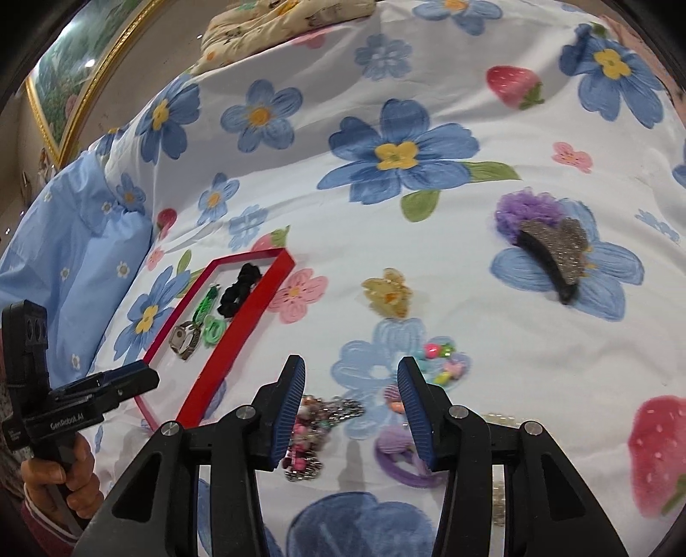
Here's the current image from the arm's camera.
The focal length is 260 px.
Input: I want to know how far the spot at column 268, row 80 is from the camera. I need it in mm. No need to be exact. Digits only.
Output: 385
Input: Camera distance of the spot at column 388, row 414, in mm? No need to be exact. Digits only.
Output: 180
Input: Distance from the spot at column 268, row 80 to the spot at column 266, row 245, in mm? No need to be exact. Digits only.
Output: 356
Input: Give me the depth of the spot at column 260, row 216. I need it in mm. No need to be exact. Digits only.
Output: 471
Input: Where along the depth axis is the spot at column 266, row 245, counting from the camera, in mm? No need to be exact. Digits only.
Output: 409
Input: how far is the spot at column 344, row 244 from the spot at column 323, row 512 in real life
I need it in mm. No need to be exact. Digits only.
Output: 284
